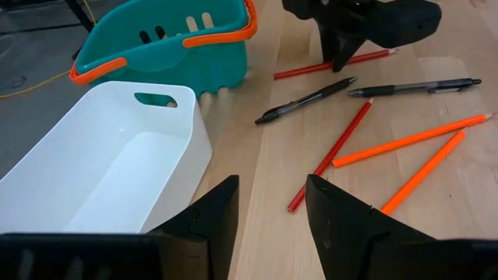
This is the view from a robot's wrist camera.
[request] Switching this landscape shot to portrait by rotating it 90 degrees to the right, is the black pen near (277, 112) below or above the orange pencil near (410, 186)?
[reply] above
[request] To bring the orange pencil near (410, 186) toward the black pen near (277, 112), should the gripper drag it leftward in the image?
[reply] yes
